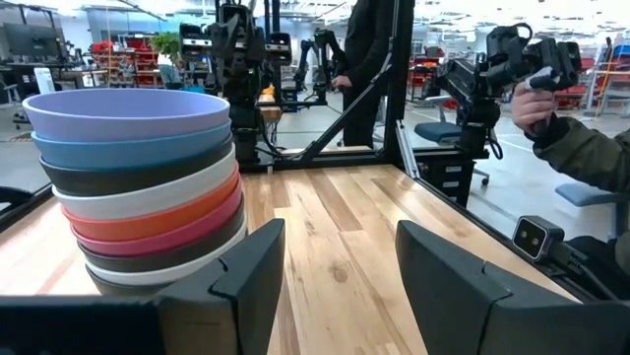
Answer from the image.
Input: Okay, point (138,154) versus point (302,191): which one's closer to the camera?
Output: point (138,154)
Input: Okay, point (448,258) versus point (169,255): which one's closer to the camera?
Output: point (448,258)
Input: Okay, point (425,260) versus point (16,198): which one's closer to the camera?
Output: point (425,260)
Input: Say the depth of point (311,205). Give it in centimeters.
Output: 58.8
